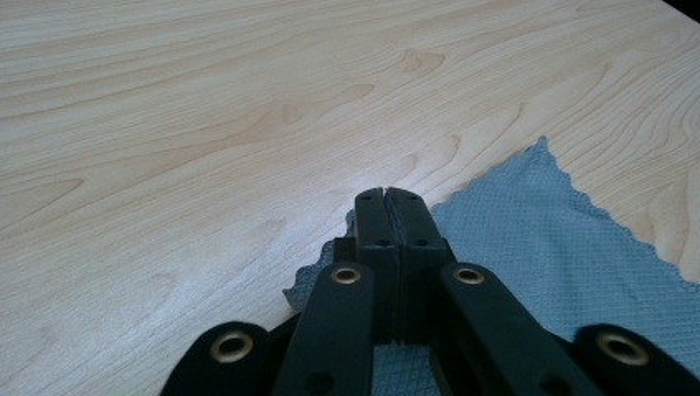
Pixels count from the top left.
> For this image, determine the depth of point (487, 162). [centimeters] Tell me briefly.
From the viewpoint of this photo, point (487, 162) is 20.8cm away.
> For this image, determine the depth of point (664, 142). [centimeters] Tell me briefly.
From the viewpoint of this photo, point (664, 142) is 24.4cm away.
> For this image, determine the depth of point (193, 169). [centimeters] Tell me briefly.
From the viewpoint of this photo, point (193, 169) is 17.5cm away.
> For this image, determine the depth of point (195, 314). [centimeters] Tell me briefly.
From the viewpoint of this photo, point (195, 314) is 14.0cm away.
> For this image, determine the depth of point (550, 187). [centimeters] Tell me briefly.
From the viewpoint of this photo, point (550, 187) is 20.5cm away.
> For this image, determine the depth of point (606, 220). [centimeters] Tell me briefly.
From the viewpoint of this photo, point (606, 220) is 19.7cm away.
